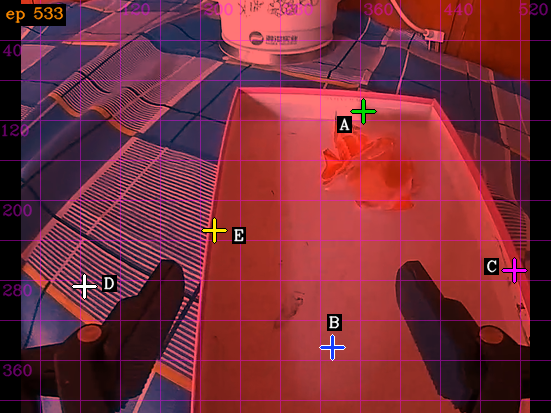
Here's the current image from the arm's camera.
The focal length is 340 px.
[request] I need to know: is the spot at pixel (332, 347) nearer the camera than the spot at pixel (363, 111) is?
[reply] yep
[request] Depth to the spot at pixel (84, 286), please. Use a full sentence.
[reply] The spot at pixel (84, 286) lies at roughly 19.1 centimetres from the camera.
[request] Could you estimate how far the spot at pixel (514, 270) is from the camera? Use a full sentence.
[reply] The image puts the spot at pixel (514, 270) at a depth of 17.2 centimetres.
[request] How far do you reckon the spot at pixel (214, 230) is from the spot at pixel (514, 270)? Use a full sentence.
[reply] As the crow flies, the spot at pixel (214, 230) to the spot at pixel (514, 270) is 18.7 centimetres.
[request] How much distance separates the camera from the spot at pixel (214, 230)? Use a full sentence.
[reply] In this image, the depth of the spot at pixel (214, 230) is roughly 19.3 centimetres.
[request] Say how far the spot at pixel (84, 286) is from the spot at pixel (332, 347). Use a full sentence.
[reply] The Euclidean distance from the spot at pixel (84, 286) to the spot at pixel (332, 347) measures 15.5 centimetres.
